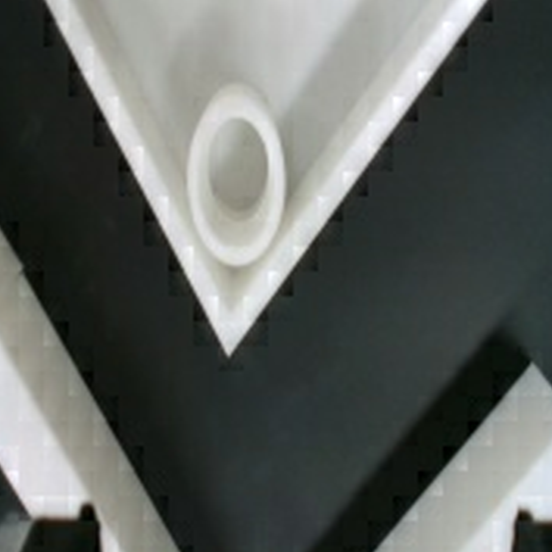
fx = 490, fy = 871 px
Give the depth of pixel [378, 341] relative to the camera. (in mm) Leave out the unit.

207

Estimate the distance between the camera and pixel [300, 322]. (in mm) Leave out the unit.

204

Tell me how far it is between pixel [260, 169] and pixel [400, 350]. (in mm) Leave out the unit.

73

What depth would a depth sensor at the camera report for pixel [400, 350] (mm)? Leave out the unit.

208

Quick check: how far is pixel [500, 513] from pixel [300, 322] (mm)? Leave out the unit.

87

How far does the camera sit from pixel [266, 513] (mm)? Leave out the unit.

217

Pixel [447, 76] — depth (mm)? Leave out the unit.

191

